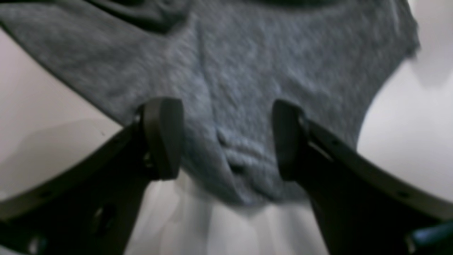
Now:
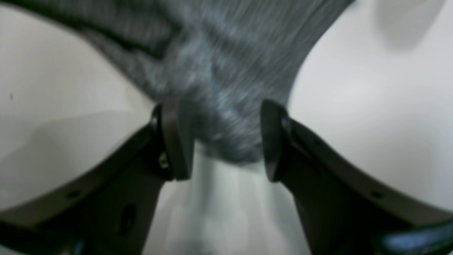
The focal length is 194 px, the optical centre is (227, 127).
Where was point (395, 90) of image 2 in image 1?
[432, 122]
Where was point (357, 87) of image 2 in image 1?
[396, 120]
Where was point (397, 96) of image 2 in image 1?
[435, 128]
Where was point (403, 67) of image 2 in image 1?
[437, 101]
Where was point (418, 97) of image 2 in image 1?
out of view
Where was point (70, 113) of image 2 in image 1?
hidden
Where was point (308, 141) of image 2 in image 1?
on the gripper
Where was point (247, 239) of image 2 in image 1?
out of view
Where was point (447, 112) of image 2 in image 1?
out of view
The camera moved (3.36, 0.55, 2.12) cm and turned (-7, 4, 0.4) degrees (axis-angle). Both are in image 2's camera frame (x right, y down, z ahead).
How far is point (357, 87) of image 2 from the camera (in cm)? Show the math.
Same point in image 1: (396, 120)
Lens distortion: small
Without the rotation = (396, 120) rotated by (7, -4, -0.4) degrees = (375, 96)
Disparity in x = 375 − 357 = 18 px
Pixels from centre = 375 − 227 = 148 px
Depth = (focal length × move right − pixels from centre × move ahead) ÷ disparity = (194 × 3.36 − 148 × 2.12) ÷ 18 = (651.84 − 313.76) ÷ 18 = 338.08 ÷ 18 = 18.8 cm
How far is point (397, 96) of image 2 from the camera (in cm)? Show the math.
Same point in image 1: (435, 128)
Lens distortion: too large to triangulate
Estimated depth ≈ 19.2 cm
